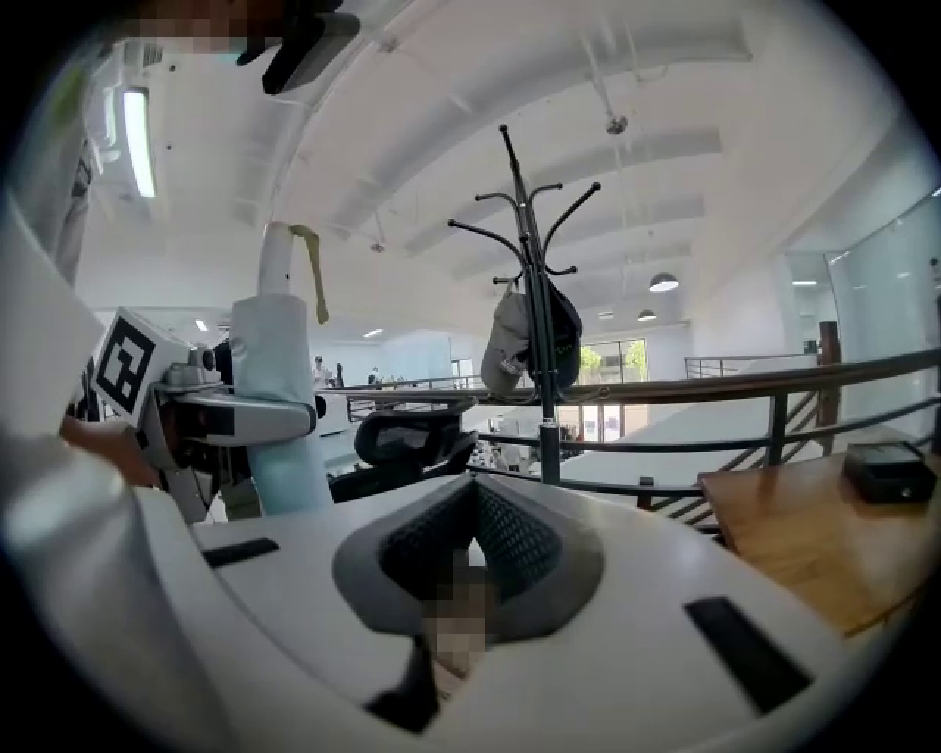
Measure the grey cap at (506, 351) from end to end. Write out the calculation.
Physical size ≈ 28.2 cm
Edges: (496, 391), (521, 294)
Size in pixels = √((521 - 496)² + (391 - 294)²) = 100 px
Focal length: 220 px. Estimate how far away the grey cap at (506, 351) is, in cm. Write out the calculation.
Depth = focal length × physical size / size in pixels = 220 × 28.2 / 100 = 62.0 cm
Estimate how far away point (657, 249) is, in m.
3.38
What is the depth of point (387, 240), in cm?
355.2
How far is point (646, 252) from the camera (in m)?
3.56
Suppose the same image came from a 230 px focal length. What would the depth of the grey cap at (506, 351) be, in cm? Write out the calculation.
Depth = focal length × physical size / size in pixels = 230 × 28.2 / 100 = 64.9 cm
